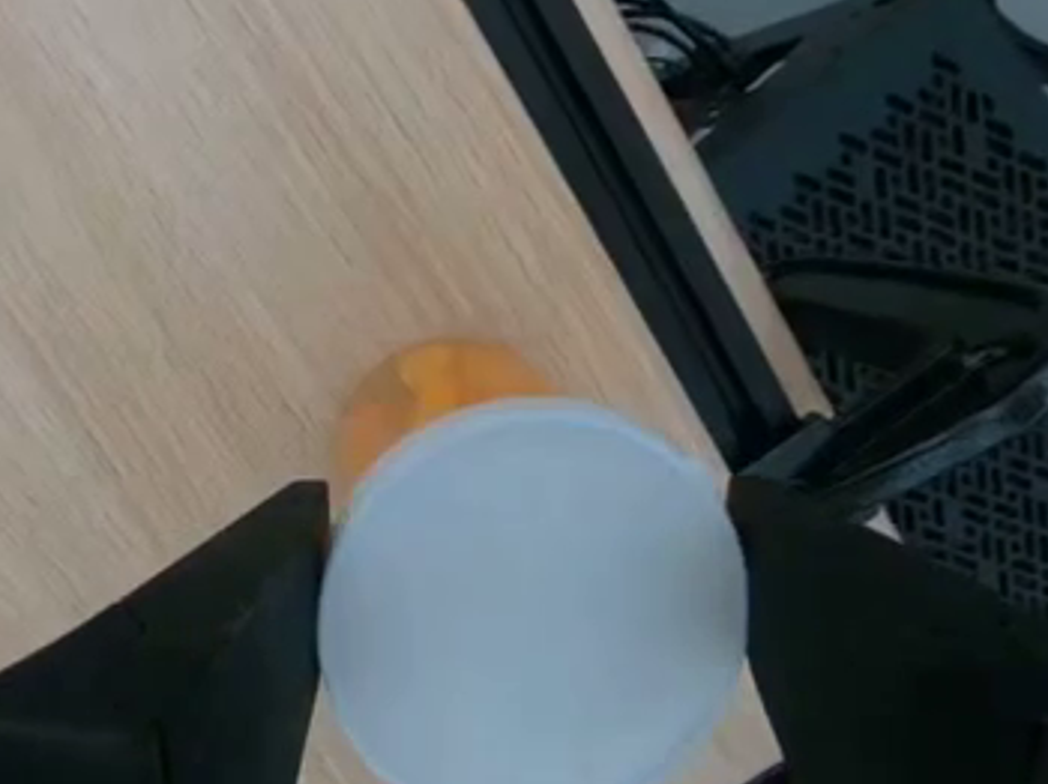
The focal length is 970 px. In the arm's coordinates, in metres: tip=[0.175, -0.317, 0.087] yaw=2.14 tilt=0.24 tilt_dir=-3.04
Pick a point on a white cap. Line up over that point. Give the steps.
White cap: pixel (531, 596)
Going straight down, the gripper lands at: (523, 513)
Gap right in the picture ≈ -0.002 m
Gap up in the picture ≈ -0.005 m
Picture right, in the arm's axes = (cos(yaw), sin(yaw)) = (cos(2.14), sin(2.14)) = (-0.539, 0.842)
Picture up, in the arm's axes = (-sin(yaw), cos(yaw)) = (-0.842, -0.539)
Move = gap right × picture right + gap up × picture up = -0.002 × (-0.539, 0.842) + (-0.005) × (-0.842, -0.539) = (0.005, 0.001) m
Target = tip + move = (0.175, -0.317) + (0.005, 0.001) = (0.180, -0.316) m
Length of the move = √(0.005² + 0.001²) = 0.005 m
Lined up already (within 0.02 m)? 0.005 < 0.02, so yes
